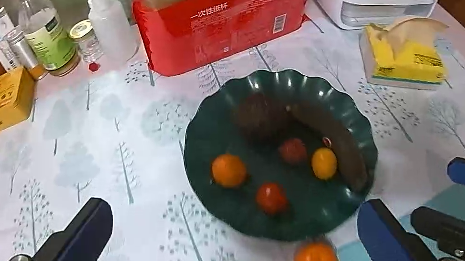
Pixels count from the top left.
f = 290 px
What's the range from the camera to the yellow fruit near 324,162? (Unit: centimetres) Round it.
Approx. 33 centimetres.

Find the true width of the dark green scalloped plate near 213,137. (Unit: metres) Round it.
Approx. 0.24 metres.

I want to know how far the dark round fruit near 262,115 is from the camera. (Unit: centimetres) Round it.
Approx. 34 centimetres.

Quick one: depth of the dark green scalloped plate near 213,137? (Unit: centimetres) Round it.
Approx. 38 centimetres.

